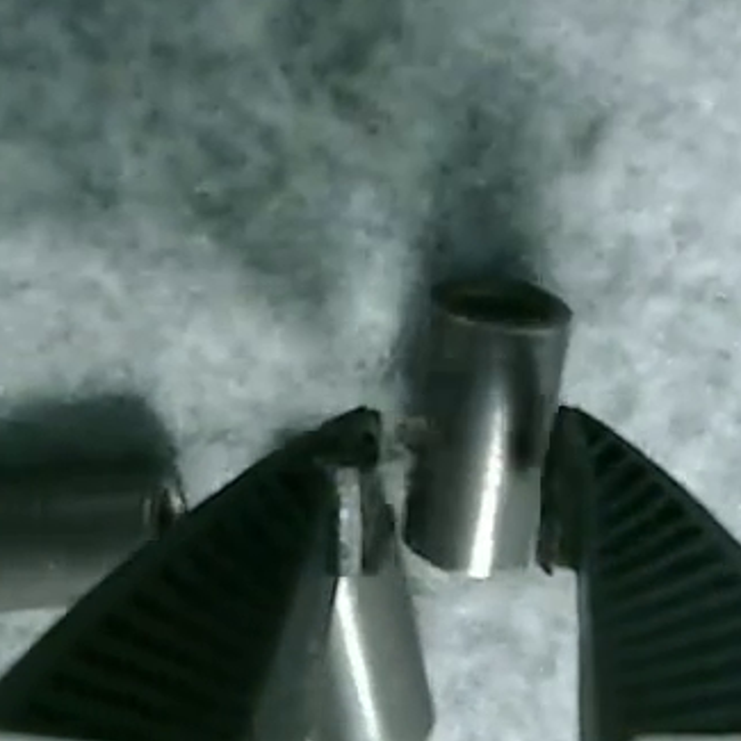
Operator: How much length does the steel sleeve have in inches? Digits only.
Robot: 1.4
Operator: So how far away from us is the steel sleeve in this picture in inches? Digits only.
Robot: 4.8
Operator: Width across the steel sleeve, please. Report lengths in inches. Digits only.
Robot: 0.7
